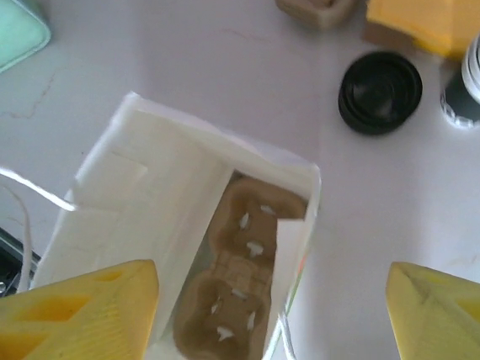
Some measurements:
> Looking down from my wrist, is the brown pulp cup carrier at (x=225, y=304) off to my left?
Yes.
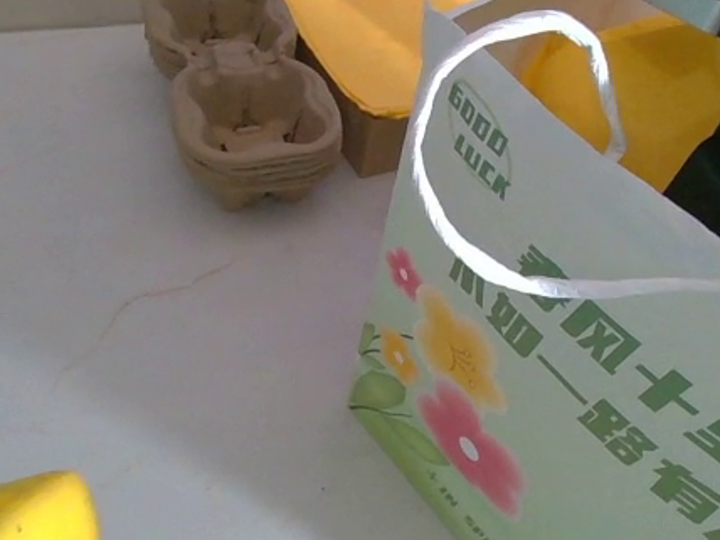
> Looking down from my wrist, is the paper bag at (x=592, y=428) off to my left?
No.
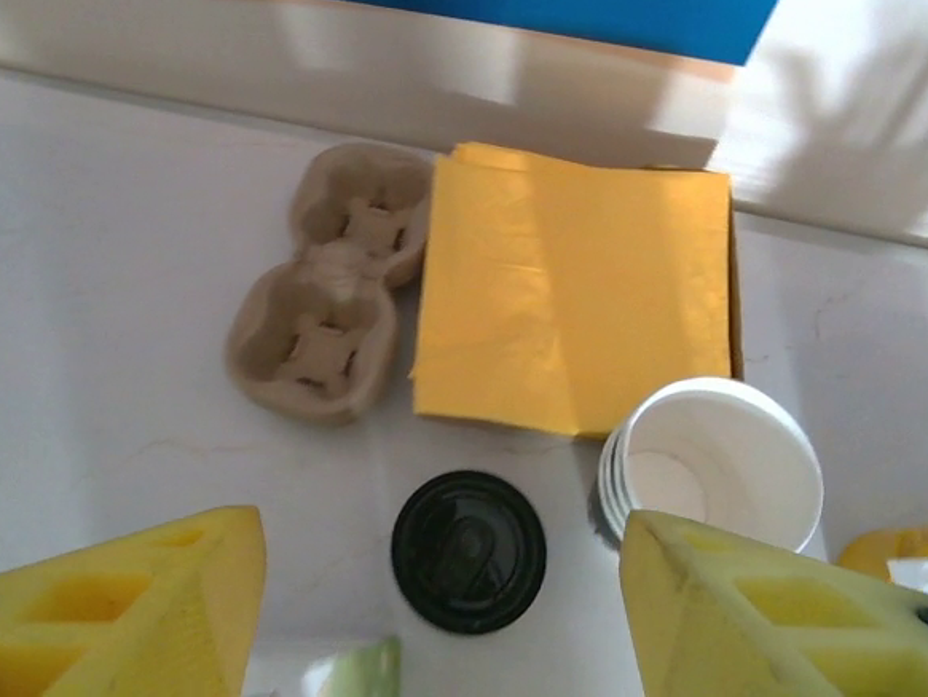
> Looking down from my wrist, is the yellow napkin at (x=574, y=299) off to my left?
No.
